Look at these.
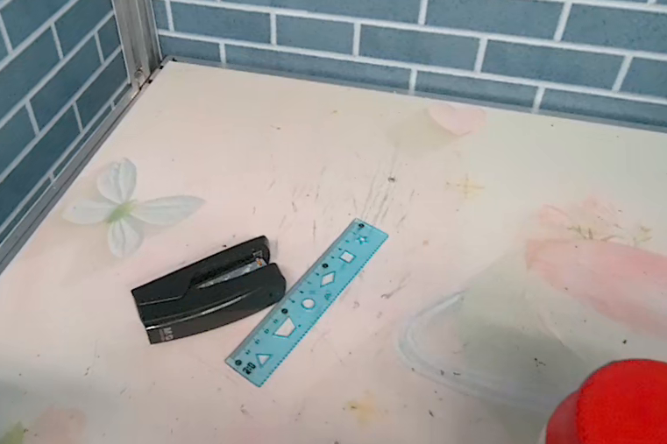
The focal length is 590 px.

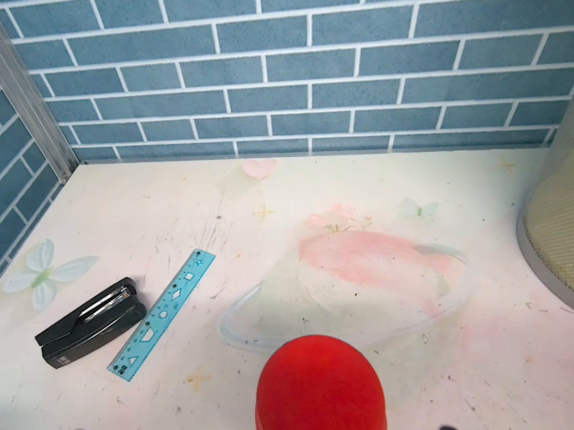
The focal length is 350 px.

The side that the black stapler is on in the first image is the left.
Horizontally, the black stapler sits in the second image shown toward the left.
